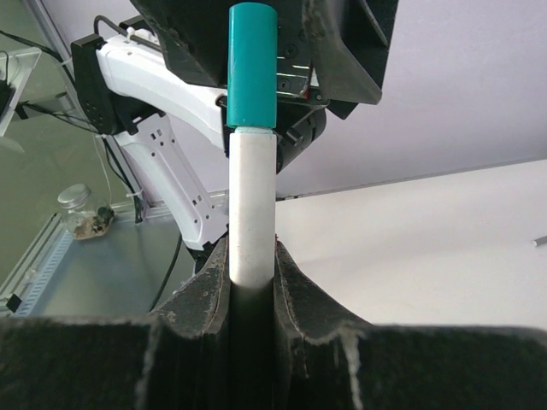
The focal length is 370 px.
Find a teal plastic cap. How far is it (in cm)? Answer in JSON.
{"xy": [252, 63], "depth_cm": 9.0}
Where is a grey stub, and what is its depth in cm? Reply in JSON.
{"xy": [545, 239], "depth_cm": 58.2}
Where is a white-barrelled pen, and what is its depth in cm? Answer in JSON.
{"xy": [250, 205], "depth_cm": 9.6}
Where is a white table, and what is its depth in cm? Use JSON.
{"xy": [447, 257], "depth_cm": 60.2}
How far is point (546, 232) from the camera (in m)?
0.59
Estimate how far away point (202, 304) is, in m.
0.08
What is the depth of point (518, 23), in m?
0.64
